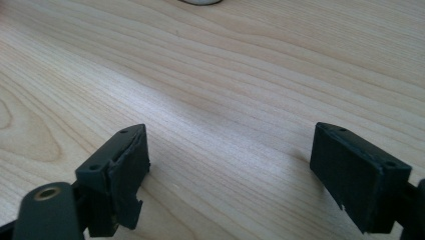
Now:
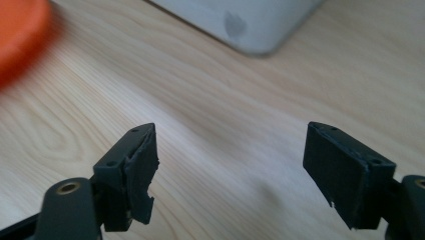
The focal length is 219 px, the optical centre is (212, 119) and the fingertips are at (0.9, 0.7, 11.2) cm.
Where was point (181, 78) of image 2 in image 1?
[126, 34]
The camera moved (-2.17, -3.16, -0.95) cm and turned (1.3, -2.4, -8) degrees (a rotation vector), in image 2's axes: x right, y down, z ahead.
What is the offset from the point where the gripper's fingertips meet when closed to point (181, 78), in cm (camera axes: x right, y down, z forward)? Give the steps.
Same point in image 1: (126, 34)
Lens distortion: small
Without the rotation = (126, 34) rotated by (-1.3, 2.4, 8) degrees = (149, 31)
Parallax in y = 31 - 78 = -47 px
Pixels from centre = 31 - 119 = -88 px
Depth = (focal length × move down - pixels from centre × move ahead) / parallax = (219 × (-3.16) - (-88) × (-0.95)) / (-47) = (-692.04 - 83.6) / (-47) = -775.64 / (-47) = 16.5 cm
Right of the camera = (x - centre x) × depth / focal length = (181 - 212) × 16.5 / 219 = -2.3 cm
Down from the camera = (y - centre y) × depth / focal length = (78 - 119) × 16.5 / 219 = -3.1 cm
From the fingertips = (right, down, depth) - fingertips = (-2.3, -3.1, 16.5) - (0.9, 0.7, 11.2) = (-3.2, -3.8, 5.3) cm
Is that point where the fingertips would close? no
